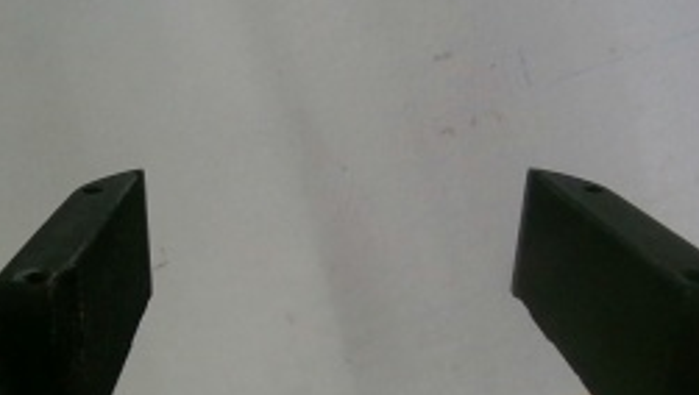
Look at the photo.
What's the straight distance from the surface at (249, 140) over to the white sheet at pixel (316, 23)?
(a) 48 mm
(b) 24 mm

a

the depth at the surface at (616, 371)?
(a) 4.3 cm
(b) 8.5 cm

b

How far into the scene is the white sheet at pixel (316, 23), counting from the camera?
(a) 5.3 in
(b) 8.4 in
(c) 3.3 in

b

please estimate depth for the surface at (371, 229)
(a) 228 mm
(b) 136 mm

a

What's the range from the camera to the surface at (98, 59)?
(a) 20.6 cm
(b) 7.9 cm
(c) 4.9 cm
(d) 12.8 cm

a

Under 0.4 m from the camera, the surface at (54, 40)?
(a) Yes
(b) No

a

